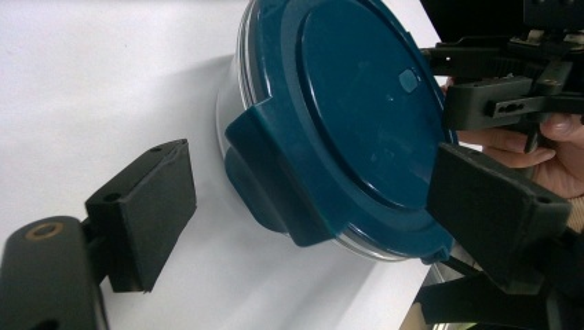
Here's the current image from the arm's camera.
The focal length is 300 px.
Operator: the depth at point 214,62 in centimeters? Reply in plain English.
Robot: It's about 17.4 cm away.
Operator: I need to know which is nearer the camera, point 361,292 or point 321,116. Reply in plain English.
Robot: Point 321,116 is in front.
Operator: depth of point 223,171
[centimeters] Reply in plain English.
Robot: Looks like 15.6 cm.
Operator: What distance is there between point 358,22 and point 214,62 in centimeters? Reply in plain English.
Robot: Close to 8.3 cm.
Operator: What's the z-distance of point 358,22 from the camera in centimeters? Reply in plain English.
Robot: 14.8 cm.
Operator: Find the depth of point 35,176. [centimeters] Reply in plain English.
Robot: Approximately 10.7 cm.
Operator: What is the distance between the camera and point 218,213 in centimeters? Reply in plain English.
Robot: The depth is 14.7 cm.
